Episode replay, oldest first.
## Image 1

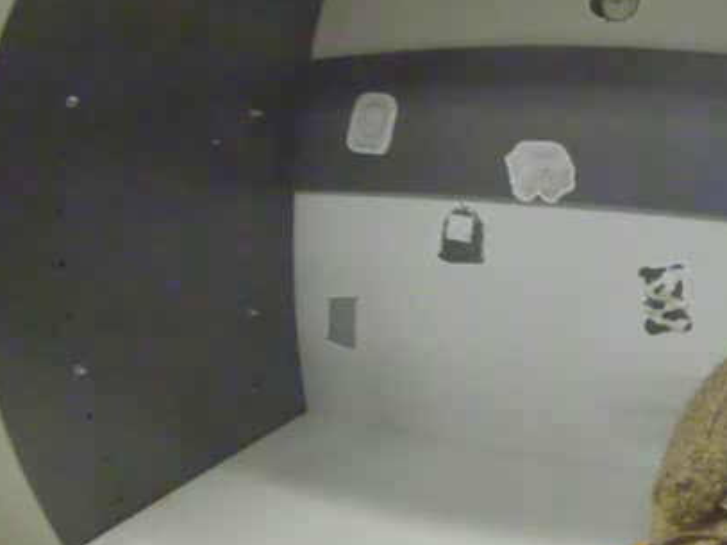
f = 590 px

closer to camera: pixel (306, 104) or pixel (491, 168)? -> Pixel (491, 168).
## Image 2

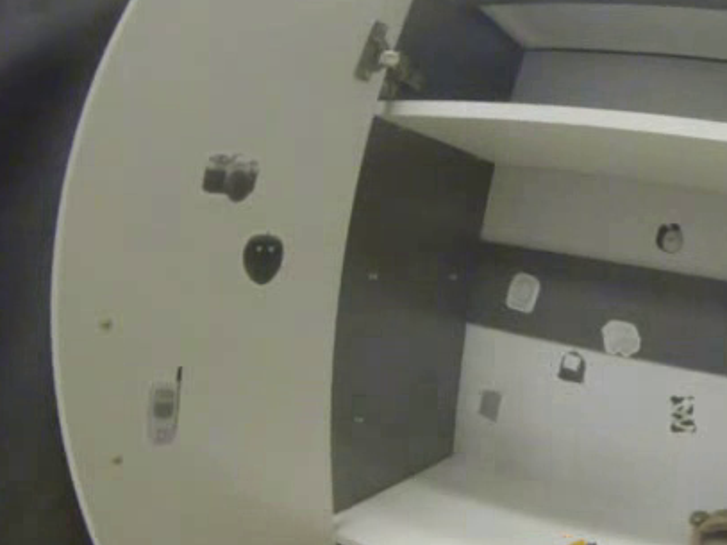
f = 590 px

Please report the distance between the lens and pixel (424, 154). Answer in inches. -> 23.1 inches.
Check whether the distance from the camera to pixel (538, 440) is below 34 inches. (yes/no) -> Yes.
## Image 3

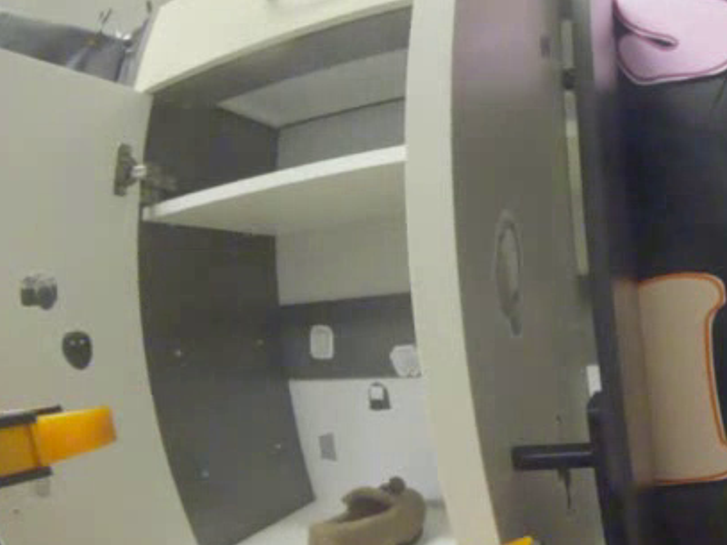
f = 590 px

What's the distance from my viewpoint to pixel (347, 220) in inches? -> 30.7 inches.
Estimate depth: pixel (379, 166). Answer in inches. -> 19.8 inches.
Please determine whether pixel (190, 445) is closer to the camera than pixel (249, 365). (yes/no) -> Yes.
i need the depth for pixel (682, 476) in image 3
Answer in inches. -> 22.5 inches.
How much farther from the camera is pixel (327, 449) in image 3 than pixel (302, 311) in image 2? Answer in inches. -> 13.8 inches.
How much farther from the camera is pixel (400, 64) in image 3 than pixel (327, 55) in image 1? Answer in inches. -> 8.0 inches.
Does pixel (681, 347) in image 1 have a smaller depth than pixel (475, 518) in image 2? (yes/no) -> Yes.
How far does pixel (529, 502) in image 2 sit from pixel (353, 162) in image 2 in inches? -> 18.1 inches.
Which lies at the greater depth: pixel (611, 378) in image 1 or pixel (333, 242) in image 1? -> Pixel (333, 242) in image 1.
